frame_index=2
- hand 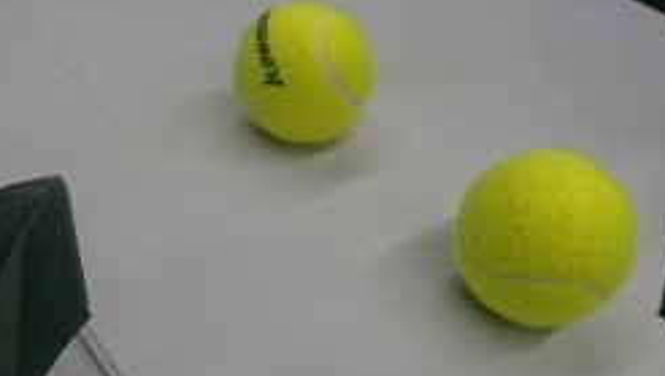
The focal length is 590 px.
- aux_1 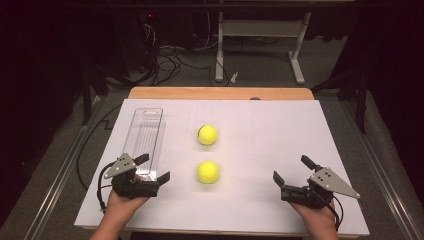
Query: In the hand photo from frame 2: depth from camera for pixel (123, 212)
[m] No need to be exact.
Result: It's 0.25 m away.
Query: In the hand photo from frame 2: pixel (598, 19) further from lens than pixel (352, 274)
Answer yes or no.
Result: Yes
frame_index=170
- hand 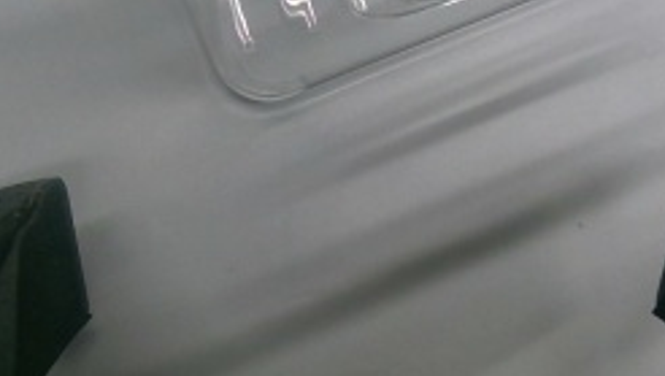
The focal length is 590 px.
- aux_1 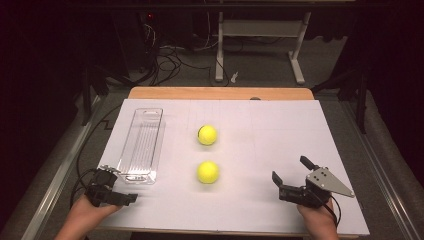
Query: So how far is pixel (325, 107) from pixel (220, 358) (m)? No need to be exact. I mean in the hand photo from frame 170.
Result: Around 0.05 m.
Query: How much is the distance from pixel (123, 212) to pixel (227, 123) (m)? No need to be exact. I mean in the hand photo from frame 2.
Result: Roughly 0.08 m in a straight line.
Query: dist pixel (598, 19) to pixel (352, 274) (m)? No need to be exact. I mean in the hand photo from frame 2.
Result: Roughly 0.42 m.
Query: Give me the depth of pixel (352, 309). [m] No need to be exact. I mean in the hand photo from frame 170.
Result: About 0.10 m.
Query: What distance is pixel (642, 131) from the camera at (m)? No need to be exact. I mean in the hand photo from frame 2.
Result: I'd say 0.38 m.
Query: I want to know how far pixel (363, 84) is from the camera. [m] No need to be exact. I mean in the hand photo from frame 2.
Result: Around 0.28 m.
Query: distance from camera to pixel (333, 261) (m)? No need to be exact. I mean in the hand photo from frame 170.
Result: 0.10 m or so.
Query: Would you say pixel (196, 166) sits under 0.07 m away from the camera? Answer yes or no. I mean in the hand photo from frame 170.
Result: No
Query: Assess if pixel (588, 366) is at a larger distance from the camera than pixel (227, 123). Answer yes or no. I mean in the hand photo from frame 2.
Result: No
